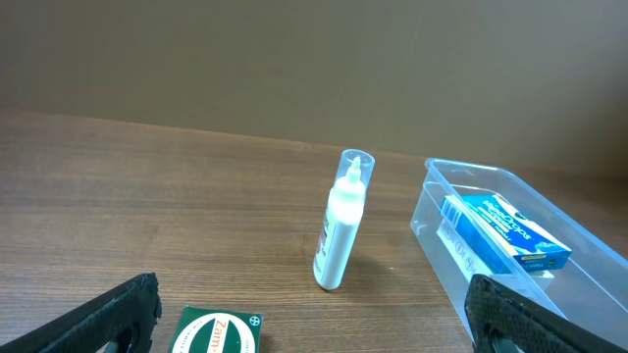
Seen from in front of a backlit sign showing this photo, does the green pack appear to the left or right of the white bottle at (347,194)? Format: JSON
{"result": "left"}

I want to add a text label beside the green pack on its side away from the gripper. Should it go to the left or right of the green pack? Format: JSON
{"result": "left"}

